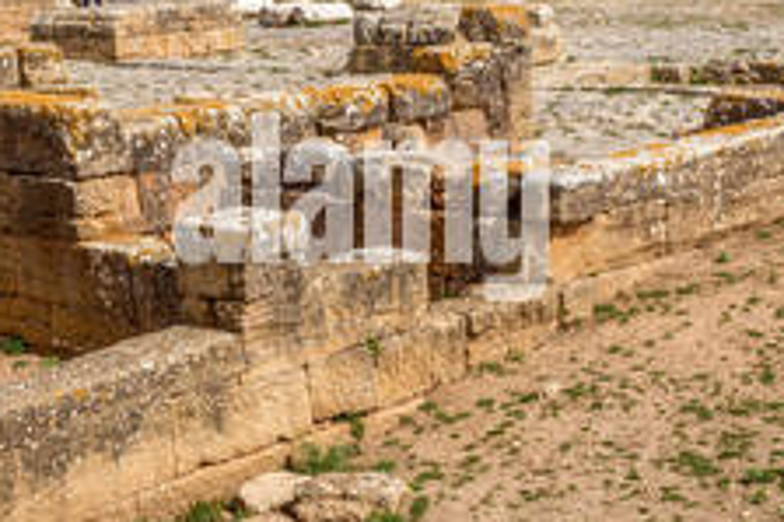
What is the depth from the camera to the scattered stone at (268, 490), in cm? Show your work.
Edges: (236, 492), (309, 478)
Physical span across the view ≈ 36.9 cm
Span in pixels = √((309 − 236)² + (492 − 478)²) = 74 px
Focal length ≈ 1600 px
Depth = focal length × physical span / span in pixels = 1600 × 36.9 / 74 = 797.8 cm
